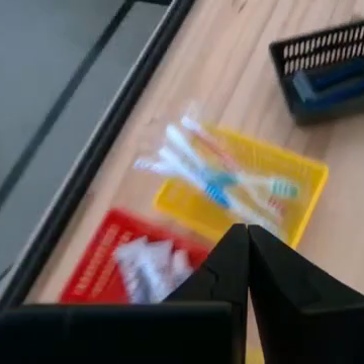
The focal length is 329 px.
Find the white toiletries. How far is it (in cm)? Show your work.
Position in the image: (148, 268)
Opposite edges: (122, 278), (187, 257)
Apparent size = √((187 - 122)² + (278 - 257)²) = 68 px
Real size ≈ 7.4 cm
Depth = focal length · real size / apparent size = 329 · 7.4 / 68 = 35.8 cm
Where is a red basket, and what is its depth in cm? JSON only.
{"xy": [89, 275], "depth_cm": 34.9}
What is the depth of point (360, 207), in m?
0.362
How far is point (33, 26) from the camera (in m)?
2.004
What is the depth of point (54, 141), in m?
1.614
